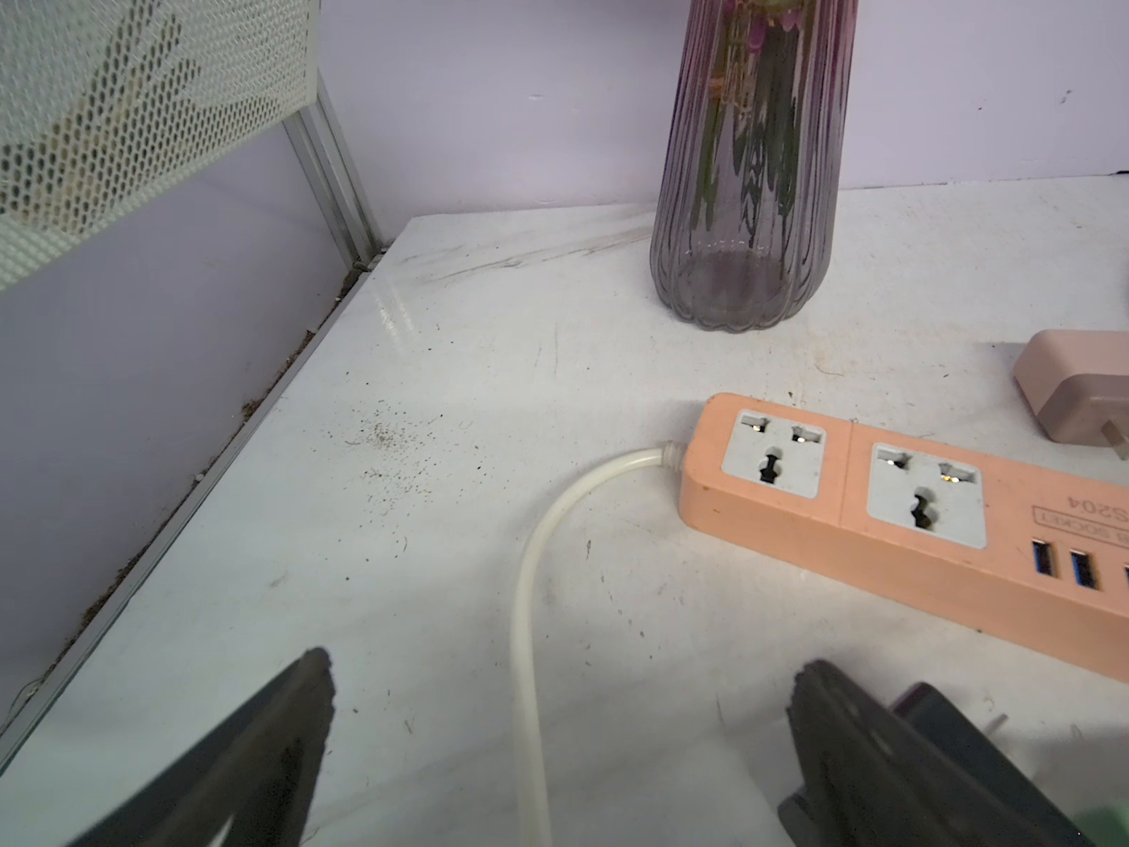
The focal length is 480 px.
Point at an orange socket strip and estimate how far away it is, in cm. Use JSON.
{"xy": [1103, 577], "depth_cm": 14.0}
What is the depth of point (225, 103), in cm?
19.4
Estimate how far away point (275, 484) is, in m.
0.249
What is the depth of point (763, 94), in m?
0.212
